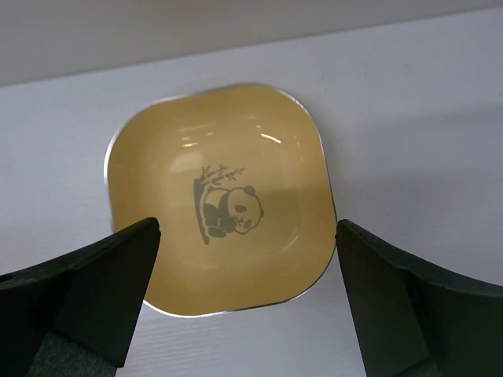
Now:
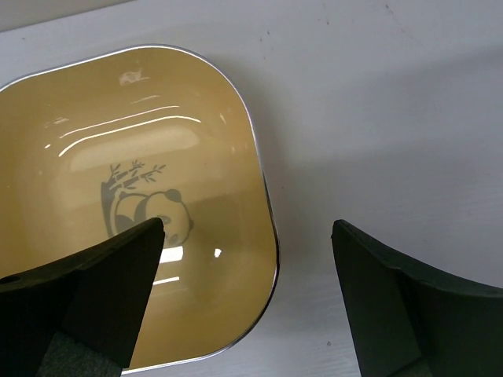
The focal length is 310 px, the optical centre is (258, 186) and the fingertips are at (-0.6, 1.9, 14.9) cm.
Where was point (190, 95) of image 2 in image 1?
[271, 118]
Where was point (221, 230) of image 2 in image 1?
[284, 217]
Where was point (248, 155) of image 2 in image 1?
[315, 164]
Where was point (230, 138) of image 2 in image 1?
[300, 151]
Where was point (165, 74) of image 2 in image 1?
[257, 104]
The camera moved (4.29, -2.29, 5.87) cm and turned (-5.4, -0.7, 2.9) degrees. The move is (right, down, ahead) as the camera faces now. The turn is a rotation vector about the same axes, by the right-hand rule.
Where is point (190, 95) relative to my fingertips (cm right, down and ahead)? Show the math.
Same point in image 1: (271, 118)
Lens distortion: small
With the camera's turn undone = (271, 118) rotated by (5.4, 0.7, -2.9) degrees = (271, 86)
Parallax in x = 271 - 190 = 81 px
Pixels from centre = 271 - 258 = 13 px
Depth = (focal length * move right - pixels from centre * move ahead) / parallax = (310 * 4.29 - 13 * 5.87) / 81 = (1329.9 - 76.31) / 81 = 1253.59 / 81 = 15.5 cm
Right of the camera = (x - centre x) * depth / focal length = (190 - 258) * 15.5 / 310 = -3.4 cm
Down from the camera = (y - centre y) * depth / focal length = (95 - 186) * 15.5 / 310 = -4.5 cm
Offset = (right, down, depth) - fingertips = (-3.4, -4.5, 15.5) - (-0.6, 1.9, 14.9) = (-2.8, -6.4, 0.6) cm
Between the fingers? no
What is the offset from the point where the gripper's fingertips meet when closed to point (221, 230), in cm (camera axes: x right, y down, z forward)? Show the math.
Same point in image 1: (284, 217)
Lens distortion: small
With the camera's turn undone = (284, 217) rotated by (5.4, 0.7, -2.9) degrees = (288, 186)
Parallax in x = 288 - 221 = 67 px
Pixels from centre = 288 - 258 = 30 px
Depth = (focal length * move right - pixels from centre * move ahead) / parallax = (310 * 4.29 - 30 * 5.87) / 67 = (1329.9 - 176.1) / 67 = 1153.8 / 67 = 17.2 cm
Right of the camera = (x - centre x) * depth / focal length = (221 - 258) * 17.2 / 310 = -2.1 cm
Down from the camera = (y - centre y) * depth / focal length = (230 - 186) * 17.2 / 310 = 2.4 cm
Offset = (right, down, depth) - fingertips = (-2.1, 2.4, 17.2) - (-0.6, 1.9, 14.9) = (-1.5, 0.5, 2.3) cm
Between the fingers? no
